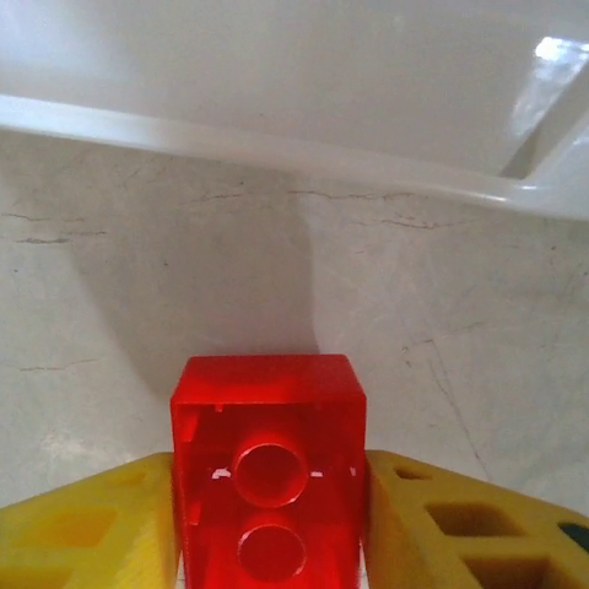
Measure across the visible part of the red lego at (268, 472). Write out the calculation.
Actual size ≈ 3.2 cm
Opposite edges: (174, 474), (364, 471)
Size in the image = sqrt((364 - 174)^2 + (474 - 471)^2) = 190 px
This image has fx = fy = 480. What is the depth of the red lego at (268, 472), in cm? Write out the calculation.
Depth = focal length * actual size / size in the image = 480 * 3.2 / 190 = 8.1 cm
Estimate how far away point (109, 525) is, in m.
0.069
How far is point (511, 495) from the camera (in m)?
0.071
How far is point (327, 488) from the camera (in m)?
0.080
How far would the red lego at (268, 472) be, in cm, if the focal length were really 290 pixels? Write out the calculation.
Depth = focal length * actual size / size in the image = 290 * 3.2 / 190 = 4.9 cm
